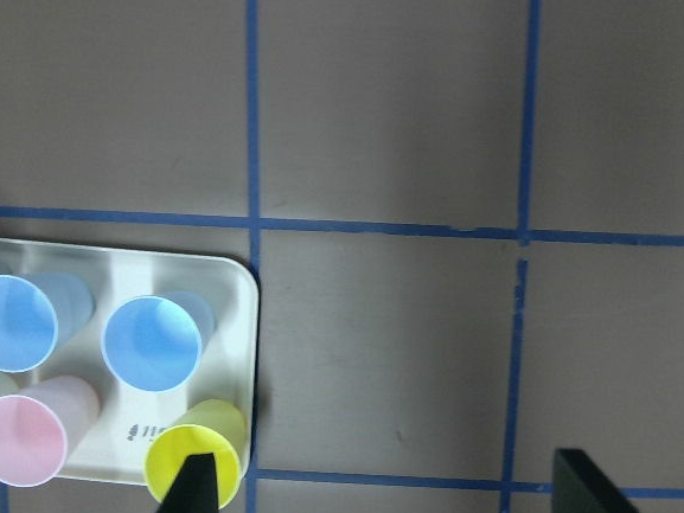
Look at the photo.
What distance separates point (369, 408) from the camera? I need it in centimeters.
Point (369, 408) sits about 51.2 centimeters away.
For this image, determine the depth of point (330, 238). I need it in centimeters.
Maybe 49.6 centimeters.
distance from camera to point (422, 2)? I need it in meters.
The camera is 0.475 meters from point (422, 2).
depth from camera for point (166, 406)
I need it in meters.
About 0.510 meters.
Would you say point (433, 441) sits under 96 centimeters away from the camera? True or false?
true
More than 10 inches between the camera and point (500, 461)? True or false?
true
